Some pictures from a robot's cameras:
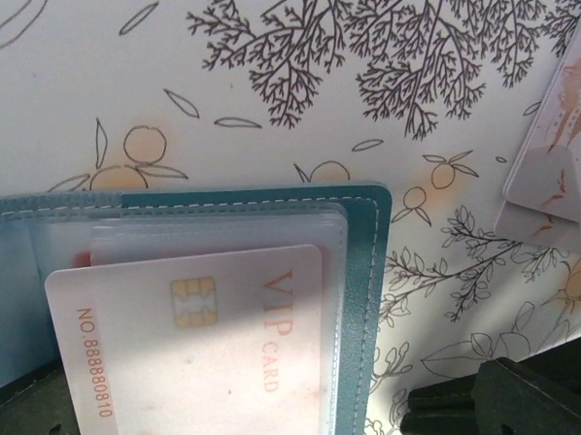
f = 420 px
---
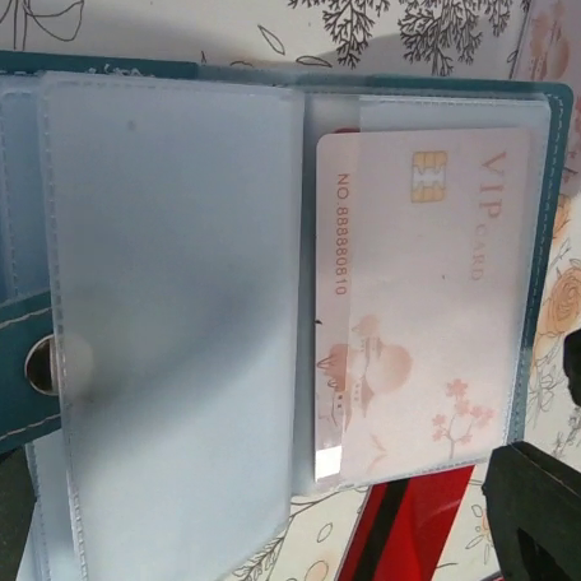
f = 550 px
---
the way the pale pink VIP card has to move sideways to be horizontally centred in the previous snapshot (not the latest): right.
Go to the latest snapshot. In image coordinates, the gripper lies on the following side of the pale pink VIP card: left.
